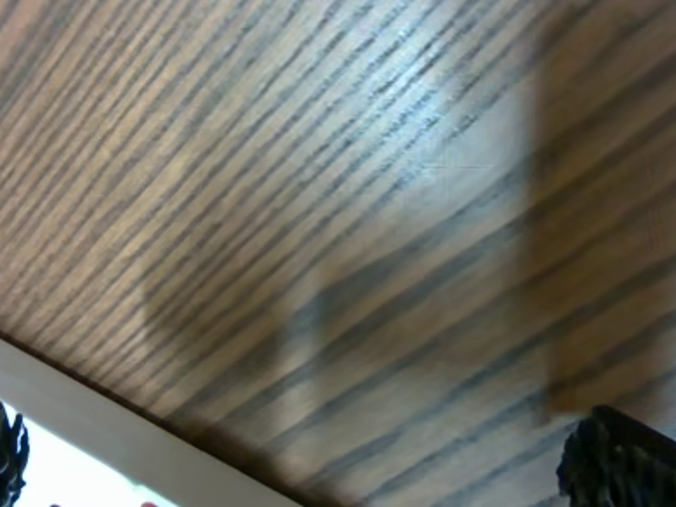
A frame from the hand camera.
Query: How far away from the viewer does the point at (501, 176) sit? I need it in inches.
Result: 3.9 inches
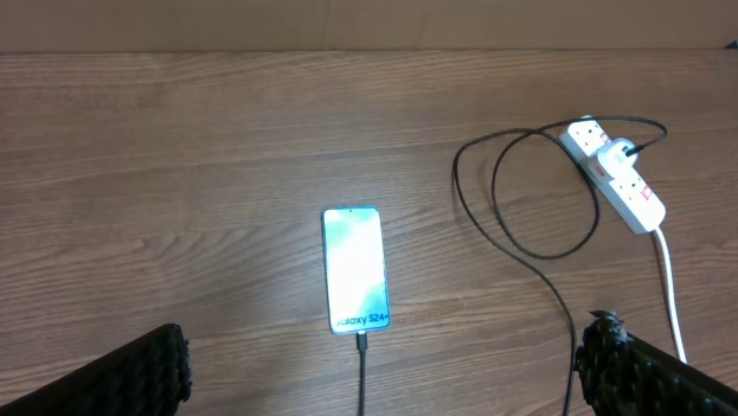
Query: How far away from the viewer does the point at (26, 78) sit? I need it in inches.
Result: 18.8 inches
